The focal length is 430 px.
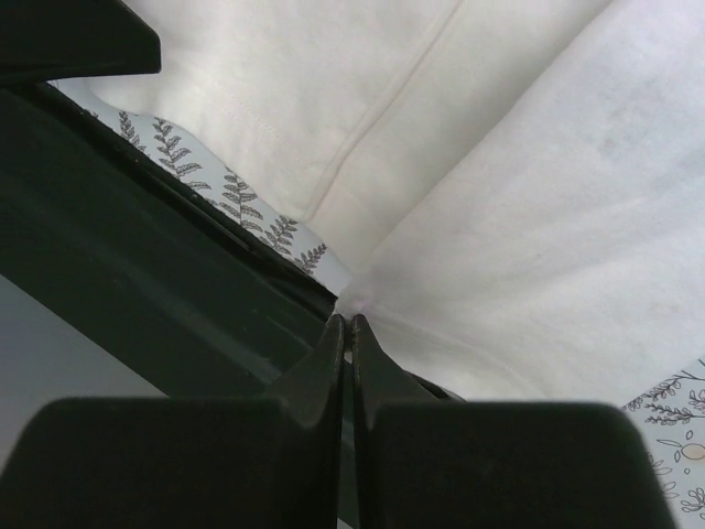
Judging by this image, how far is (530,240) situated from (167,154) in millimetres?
159

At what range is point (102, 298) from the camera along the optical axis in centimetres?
25.0

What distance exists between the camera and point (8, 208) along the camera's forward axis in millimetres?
242

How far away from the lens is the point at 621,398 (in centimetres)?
17.5

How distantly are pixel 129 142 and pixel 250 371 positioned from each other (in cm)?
13.1

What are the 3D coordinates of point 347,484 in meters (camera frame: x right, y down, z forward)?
(-0.001, 0.041, 0.083)

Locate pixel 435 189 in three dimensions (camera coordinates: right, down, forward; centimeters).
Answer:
(3.1, -3.0, 16.0)

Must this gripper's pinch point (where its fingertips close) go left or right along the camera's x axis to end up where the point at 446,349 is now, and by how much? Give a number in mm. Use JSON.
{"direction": "right", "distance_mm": 41}

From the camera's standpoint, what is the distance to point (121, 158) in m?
0.205

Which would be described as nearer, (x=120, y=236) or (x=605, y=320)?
(x=605, y=320)

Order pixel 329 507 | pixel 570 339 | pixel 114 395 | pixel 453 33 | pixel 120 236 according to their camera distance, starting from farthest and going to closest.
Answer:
pixel 114 395 → pixel 120 236 → pixel 570 339 → pixel 453 33 → pixel 329 507

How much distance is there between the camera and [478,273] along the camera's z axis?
0.540 feet

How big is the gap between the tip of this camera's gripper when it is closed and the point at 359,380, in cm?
6.0

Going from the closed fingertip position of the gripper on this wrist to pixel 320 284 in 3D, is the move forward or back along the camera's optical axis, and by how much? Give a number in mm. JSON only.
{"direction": "forward", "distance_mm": 54}

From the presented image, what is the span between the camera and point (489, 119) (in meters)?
0.151

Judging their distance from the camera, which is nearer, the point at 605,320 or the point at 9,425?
the point at 605,320

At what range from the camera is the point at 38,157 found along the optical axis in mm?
220

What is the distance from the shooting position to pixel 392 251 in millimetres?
168

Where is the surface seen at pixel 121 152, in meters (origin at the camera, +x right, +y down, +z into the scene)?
(-0.110, -0.055, 0.204)

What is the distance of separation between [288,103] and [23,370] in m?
0.290

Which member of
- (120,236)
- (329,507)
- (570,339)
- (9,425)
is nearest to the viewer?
(329,507)

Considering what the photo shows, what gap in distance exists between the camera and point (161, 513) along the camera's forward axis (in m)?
0.029

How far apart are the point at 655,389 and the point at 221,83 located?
0.216 metres

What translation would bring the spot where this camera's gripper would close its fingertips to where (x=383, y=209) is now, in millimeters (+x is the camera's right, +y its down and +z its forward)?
(14, -43, 27)

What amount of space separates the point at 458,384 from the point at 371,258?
0.067m

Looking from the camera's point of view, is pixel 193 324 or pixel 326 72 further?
pixel 193 324

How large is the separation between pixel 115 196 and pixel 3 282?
126mm
